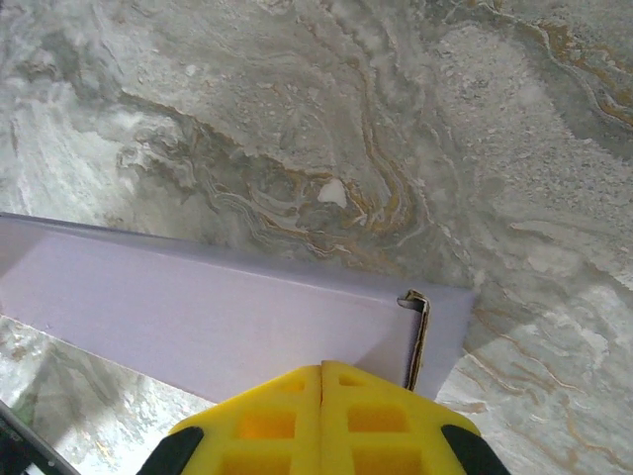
(1) In terms of depth, which comes first from the camera: pixel (542,240) or pixel (41,56)?
Solution: Pixel (542,240)
(2) At what distance from the camera does pixel (589,248) appear?
Solution: 19.4 cm
(3) Judging by depth only, is pixel (309,359) nearer to the viewer than pixel (124,32)? Reply YES or NO.
Solution: YES
